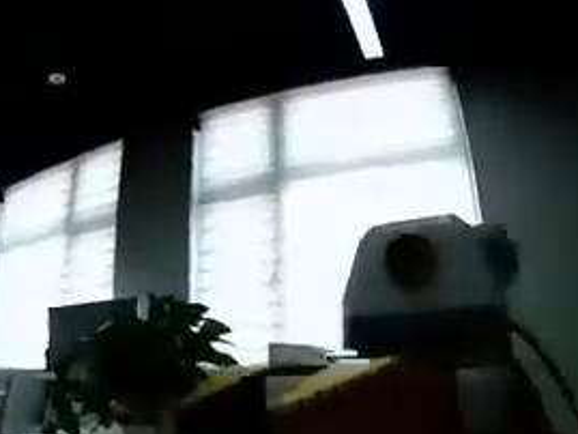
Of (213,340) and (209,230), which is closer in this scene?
(213,340)

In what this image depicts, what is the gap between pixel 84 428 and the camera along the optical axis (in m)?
0.909

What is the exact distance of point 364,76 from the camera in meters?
2.792

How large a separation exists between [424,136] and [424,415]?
8.728ft

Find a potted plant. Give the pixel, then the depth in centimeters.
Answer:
(138,372), 86.4 centimeters

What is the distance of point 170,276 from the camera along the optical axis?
2.853 meters

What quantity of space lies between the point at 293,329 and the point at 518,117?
181.9cm

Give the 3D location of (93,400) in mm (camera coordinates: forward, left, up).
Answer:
(825, 412, -366)

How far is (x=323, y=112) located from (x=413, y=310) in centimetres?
276.6

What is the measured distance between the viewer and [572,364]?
1887 millimetres

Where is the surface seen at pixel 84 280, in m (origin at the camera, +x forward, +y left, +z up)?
(3.148, 1.533, -0.422)

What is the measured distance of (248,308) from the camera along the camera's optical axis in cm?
265.9

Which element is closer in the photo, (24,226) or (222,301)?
(222,301)

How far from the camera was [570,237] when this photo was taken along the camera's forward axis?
6.788ft

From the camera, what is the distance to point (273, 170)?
285.8cm

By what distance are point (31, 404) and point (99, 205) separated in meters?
1.730

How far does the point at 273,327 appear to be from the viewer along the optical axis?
8.434 feet

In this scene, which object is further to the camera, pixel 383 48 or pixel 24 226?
pixel 24 226
